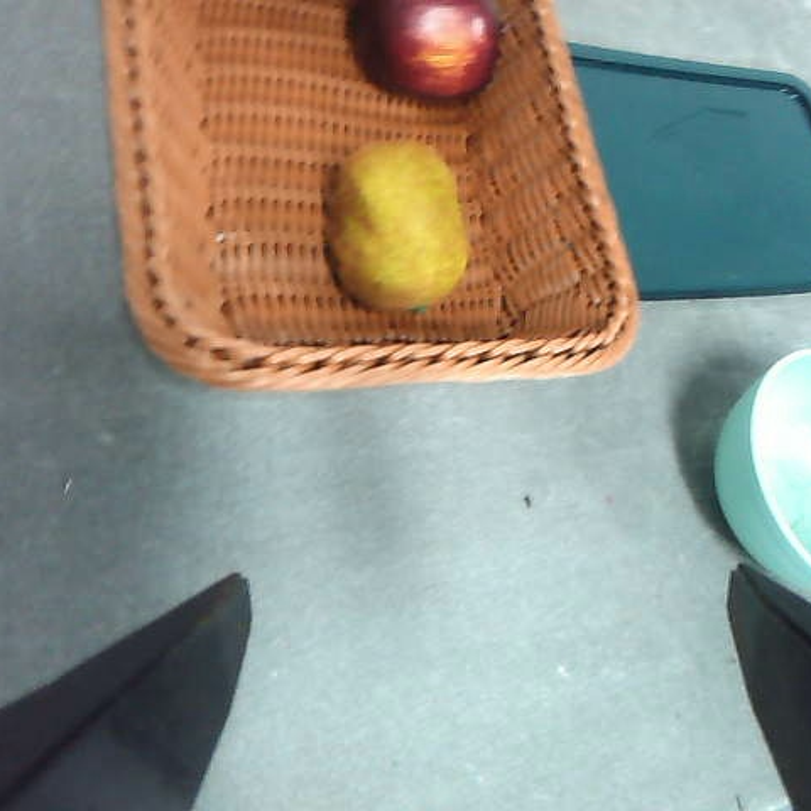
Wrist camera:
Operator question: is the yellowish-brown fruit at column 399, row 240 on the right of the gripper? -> No.
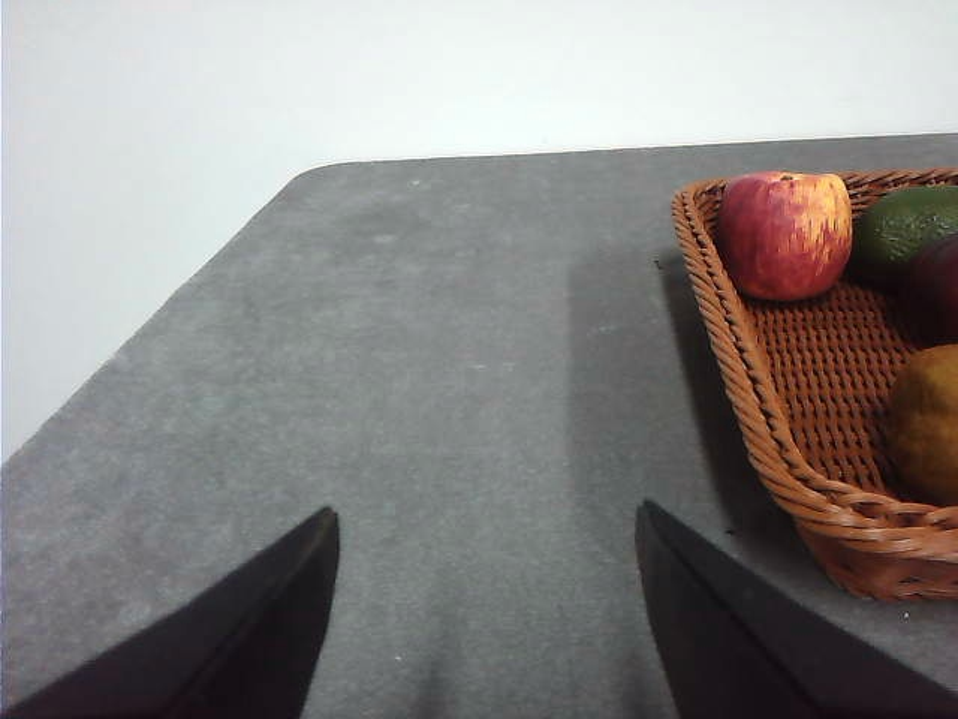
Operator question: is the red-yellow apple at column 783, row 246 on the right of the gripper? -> Yes.
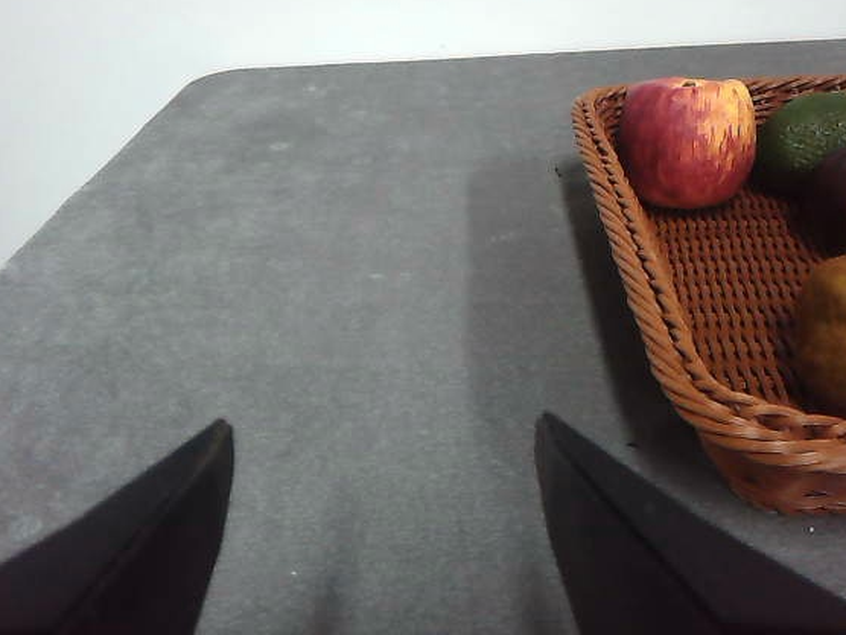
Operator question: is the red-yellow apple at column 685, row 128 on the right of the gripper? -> Yes.
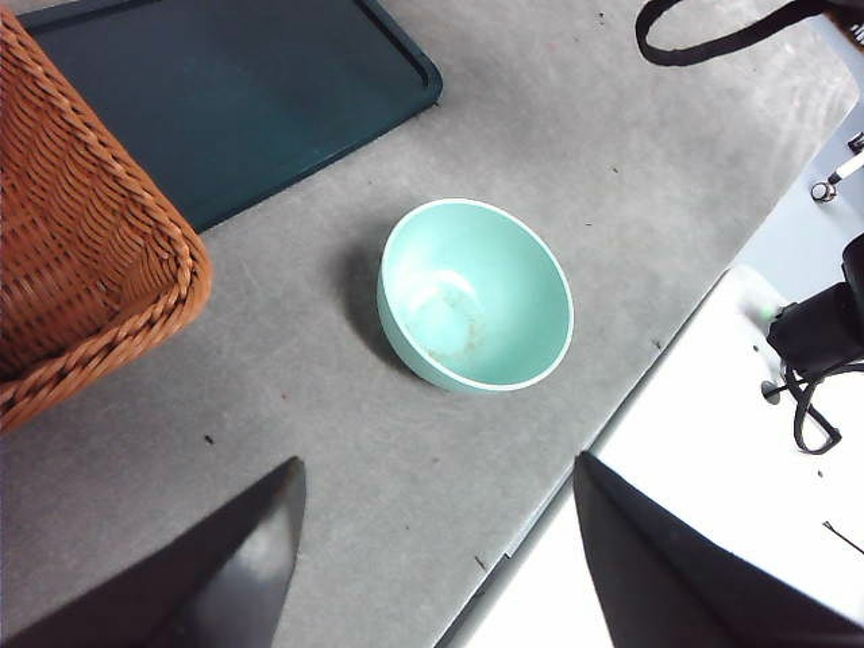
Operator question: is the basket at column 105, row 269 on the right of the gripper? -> No.
